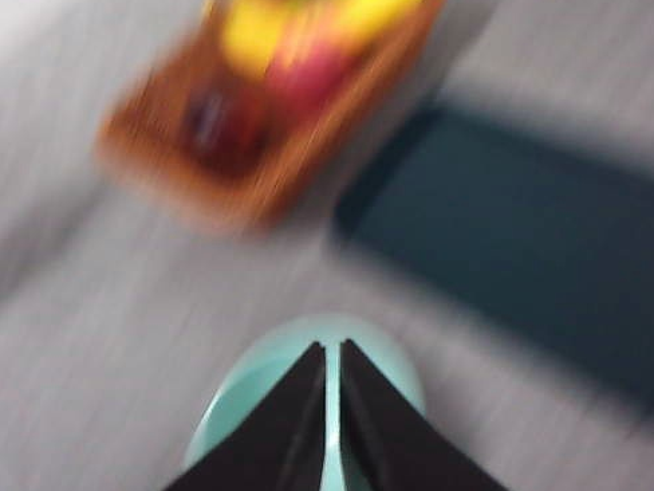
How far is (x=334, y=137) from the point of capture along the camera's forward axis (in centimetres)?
47.5

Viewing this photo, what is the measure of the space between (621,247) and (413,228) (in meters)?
0.14

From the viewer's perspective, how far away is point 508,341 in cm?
37.2

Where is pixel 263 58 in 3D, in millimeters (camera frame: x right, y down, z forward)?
(-56, -166, 528)

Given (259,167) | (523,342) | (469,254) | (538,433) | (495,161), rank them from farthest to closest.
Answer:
(259,167)
(495,161)
(469,254)
(523,342)
(538,433)

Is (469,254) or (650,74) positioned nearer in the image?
(469,254)

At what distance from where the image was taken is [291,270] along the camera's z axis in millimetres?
446

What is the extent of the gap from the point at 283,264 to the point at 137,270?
0.12m

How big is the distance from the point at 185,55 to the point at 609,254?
0.38m

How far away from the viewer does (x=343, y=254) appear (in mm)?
442

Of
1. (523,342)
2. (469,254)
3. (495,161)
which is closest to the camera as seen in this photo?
(523,342)

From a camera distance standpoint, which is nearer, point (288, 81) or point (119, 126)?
point (288, 81)

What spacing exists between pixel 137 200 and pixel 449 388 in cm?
31.6

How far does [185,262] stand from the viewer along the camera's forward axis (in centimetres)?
47.7

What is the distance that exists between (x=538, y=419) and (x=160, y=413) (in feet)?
0.78

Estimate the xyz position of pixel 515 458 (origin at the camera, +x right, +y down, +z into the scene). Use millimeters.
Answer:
(103, 116, 337)

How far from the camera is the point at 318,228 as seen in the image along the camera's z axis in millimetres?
461

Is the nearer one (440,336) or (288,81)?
(440,336)

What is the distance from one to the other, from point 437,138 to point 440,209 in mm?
72

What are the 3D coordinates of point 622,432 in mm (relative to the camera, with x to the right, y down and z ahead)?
(158, 100, 329)

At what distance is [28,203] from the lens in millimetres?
566

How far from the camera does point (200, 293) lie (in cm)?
45.6

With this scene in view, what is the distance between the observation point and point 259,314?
43.2cm
